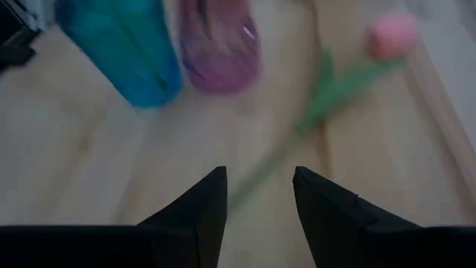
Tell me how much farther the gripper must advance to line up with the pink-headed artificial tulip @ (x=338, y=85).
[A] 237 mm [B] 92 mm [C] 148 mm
B
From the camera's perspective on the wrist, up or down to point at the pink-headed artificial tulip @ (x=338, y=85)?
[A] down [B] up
B
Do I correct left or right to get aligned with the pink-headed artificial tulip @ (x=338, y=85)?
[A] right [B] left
A
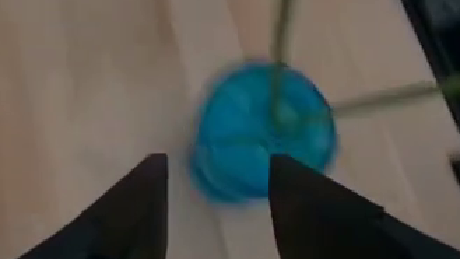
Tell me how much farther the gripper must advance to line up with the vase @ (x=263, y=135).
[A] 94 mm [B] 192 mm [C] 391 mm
A
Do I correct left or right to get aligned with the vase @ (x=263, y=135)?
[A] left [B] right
B
